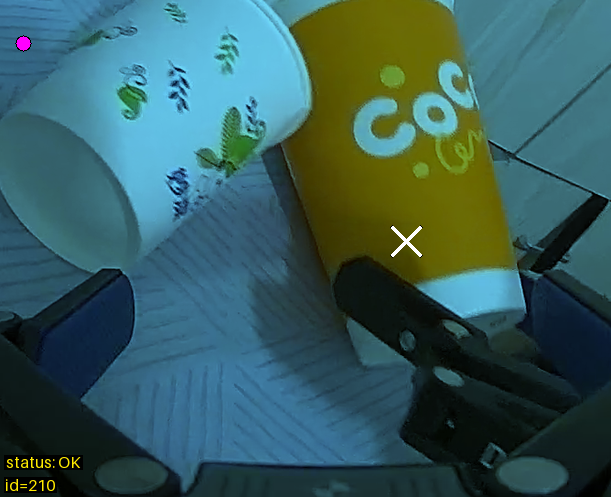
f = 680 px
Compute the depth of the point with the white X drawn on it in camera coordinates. Around 200 mm.
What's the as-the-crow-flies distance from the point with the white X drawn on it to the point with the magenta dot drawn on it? Around 143 mm.
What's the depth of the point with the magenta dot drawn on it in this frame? Around 209 mm.
